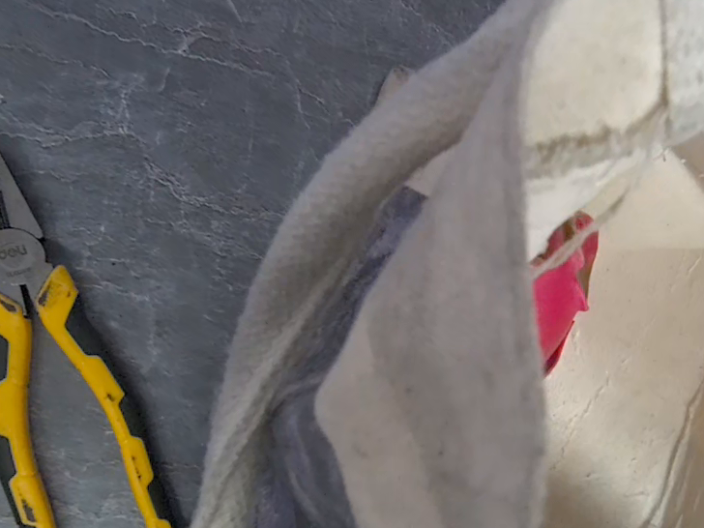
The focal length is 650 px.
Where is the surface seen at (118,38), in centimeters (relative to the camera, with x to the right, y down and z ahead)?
(-9.9, -9.0, 32.8)

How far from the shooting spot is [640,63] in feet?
0.29

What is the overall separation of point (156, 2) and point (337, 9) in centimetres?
8.5

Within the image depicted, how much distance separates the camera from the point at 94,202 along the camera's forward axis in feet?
1.04

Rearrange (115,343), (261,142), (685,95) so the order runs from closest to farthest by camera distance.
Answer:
1. (685,95)
2. (115,343)
3. (261,142)

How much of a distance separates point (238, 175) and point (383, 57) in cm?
9.8

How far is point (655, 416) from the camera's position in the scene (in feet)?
1.02

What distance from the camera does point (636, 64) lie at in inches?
3.42

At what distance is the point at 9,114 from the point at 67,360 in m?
0.10

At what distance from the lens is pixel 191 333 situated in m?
0.32

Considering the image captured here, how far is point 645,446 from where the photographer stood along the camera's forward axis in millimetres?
312

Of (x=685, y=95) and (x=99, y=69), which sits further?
(x=99, y=69)

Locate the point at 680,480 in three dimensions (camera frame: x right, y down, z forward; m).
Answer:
(0.167, 0.102, 0.296)

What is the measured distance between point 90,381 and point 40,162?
9.0 centimetres

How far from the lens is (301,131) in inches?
13.58

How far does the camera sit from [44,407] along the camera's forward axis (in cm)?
30.1

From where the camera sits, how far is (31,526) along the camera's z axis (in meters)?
0.28

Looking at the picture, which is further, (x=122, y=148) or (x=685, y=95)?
(x=122, y=148)

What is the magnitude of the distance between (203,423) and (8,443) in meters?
0.08

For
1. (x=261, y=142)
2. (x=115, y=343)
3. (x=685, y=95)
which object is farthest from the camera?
(x=261, y=142)

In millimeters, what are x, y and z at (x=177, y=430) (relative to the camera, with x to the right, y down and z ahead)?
(-78, 74, 313)

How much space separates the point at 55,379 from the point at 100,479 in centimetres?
4.5

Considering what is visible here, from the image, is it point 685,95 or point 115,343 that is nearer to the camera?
point 685,95
